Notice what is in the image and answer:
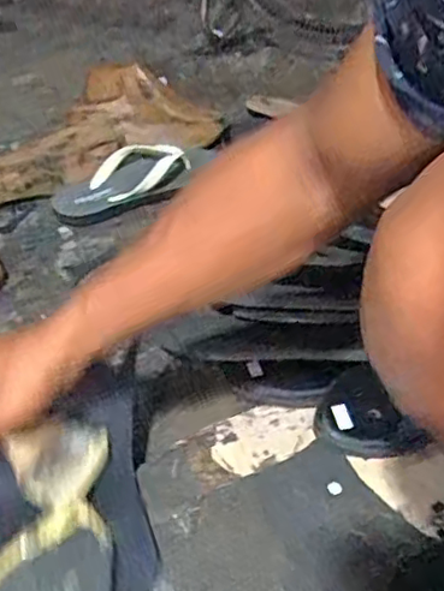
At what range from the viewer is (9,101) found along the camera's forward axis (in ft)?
3.903

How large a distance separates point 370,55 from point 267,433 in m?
0.397

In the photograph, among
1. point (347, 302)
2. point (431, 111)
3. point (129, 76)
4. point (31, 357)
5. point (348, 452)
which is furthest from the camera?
point (129, 76)

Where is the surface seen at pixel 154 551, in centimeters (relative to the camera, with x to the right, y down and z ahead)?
(-5.4, 20.5, 54.1)

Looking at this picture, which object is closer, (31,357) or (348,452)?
(31,357)

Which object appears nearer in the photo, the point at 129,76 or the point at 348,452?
the point at 348,452

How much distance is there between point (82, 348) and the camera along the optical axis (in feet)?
1.632

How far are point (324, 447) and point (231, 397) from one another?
11.5cm

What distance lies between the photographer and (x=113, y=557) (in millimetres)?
529

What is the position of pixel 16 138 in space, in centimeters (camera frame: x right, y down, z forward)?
(-33.3, -24.9, 113.6)

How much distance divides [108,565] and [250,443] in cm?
16.8

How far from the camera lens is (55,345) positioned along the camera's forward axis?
0.498 metres

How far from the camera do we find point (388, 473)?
2.061 feet

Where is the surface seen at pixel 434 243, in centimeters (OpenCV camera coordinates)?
(8.0, -1.9, 27.4)

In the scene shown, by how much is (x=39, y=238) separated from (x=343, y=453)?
49.3cm

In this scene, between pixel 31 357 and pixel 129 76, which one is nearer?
pixel 31 357

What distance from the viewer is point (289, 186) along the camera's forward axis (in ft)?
1.377

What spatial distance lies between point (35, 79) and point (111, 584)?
3.146ft

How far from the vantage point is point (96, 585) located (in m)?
0.514

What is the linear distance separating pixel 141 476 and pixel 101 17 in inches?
46.17

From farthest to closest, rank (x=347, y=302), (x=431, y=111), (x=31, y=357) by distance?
(x=347, y=302)
(x=31, y=357)
(x=431, y=111)

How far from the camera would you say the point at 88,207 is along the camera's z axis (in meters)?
0.942

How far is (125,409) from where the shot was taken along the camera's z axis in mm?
617
